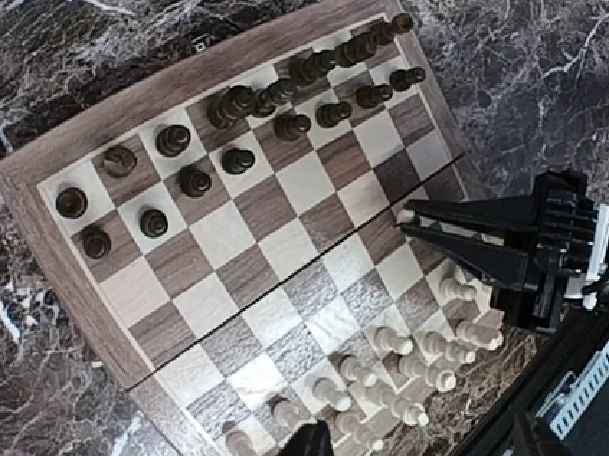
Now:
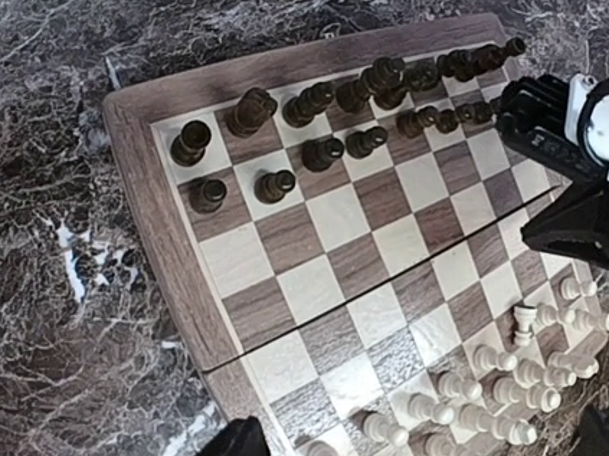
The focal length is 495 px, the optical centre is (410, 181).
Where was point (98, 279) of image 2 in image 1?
[28, 321]
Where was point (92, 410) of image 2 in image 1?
[48, 427]
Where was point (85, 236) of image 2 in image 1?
[9, 287]
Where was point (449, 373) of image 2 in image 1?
[351, 357]
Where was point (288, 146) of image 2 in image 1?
[165, 177]
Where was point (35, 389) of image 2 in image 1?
[0, 418]
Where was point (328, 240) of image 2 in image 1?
[216, 259]
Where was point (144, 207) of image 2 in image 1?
[47, 263]
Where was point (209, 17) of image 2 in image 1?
[80, 51]
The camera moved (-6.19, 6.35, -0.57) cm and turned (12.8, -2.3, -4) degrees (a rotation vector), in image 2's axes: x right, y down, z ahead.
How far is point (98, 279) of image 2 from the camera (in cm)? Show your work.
Same point in image 1: (28, 321)
Lens distortion: too large to triangulate
Depth: about 21.1 cm
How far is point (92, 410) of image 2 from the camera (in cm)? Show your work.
Same point in image 1: (48, 427)
Lens distortion: too large to triangulate
Depth: about 19.5 cm
